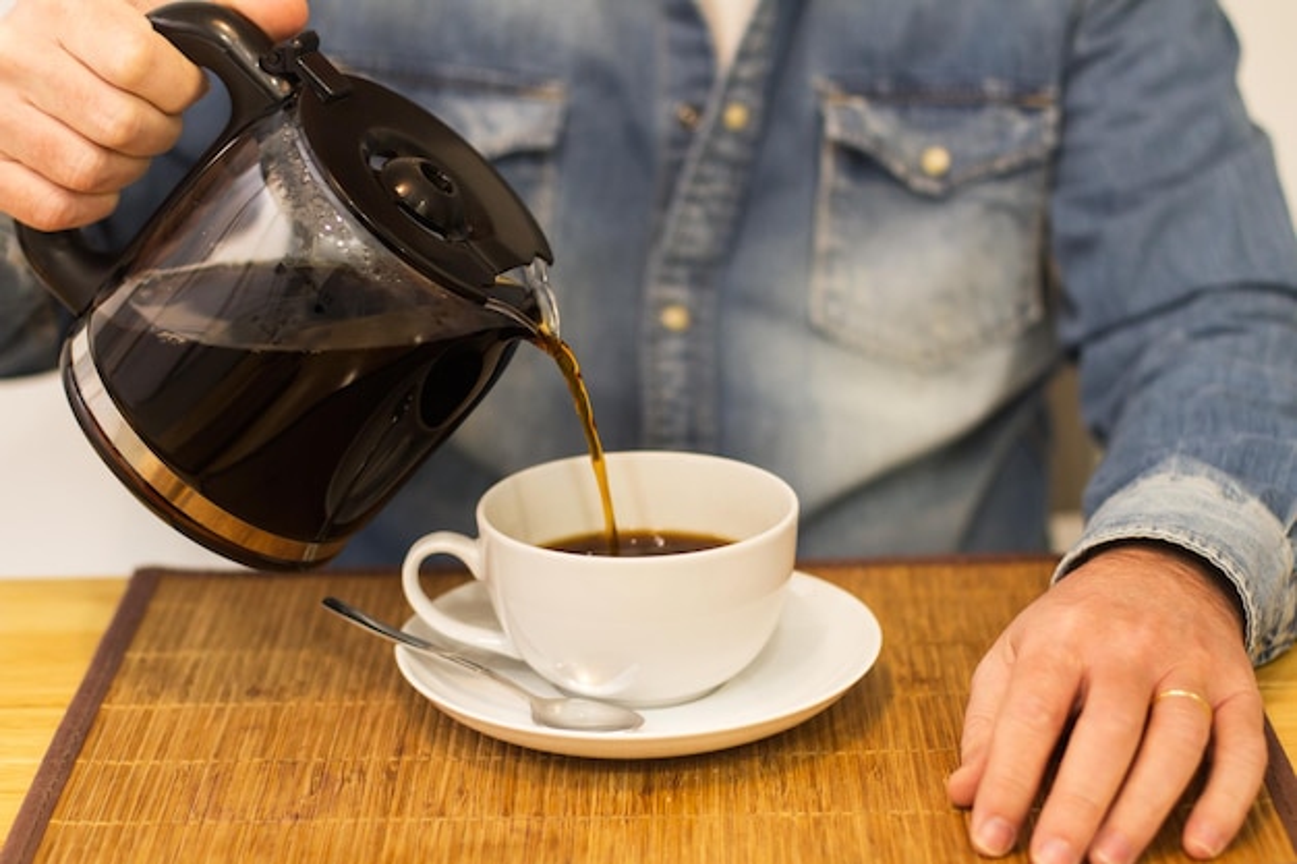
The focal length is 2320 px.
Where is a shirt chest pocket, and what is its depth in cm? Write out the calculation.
Pixel: (931, 222)
Edges: (896, 361), (962, 98)
Size in pixels = sqrt((962 - 896)**2 + (361 - 98)**2) = 271 px
True size ~ 12.9 cm
Depth = focal length * true size / size in pixels = 2320 * 12.9 / 271 = 110.4 cm
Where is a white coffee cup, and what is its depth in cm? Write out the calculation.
Pixel: (626, 597)
Edges: (407, 589), (792, 564)
Size in pixels = sqrt((792 - 407)**2 + (589 - 564)**2) = 386 px
True size ~ 12.6 cm
Depth = focal length * true size / size in pixels = 2320 * 12.6 / 386 = 75.7 cm
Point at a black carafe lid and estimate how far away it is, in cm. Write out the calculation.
Pixel: (409, 177)
Edges: (274, 50), (512, 268)
Size in pixels = sqrt((512 - 274)**2 + (268 - 50)**2) = 323 px
True size ~ 10.2 cm
Depth = focal length * true size / size in pixels = 2320 * 10.2 / 323 = 73.3 cm
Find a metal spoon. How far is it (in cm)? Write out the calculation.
Pixel: (539, 705)
Edges: (324, 601), (639, 726)
Size in pixels = sqrt((639 - 324)**2 + (726 - 601)**2) = 339 px
True size ~ 11.0 cm
Depth = focal length * true size / size in pixels = 2320 * 11.0 / 339 = 75.3 cm
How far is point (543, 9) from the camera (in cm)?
107.0
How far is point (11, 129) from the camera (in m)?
0.813
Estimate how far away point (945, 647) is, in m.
0.840
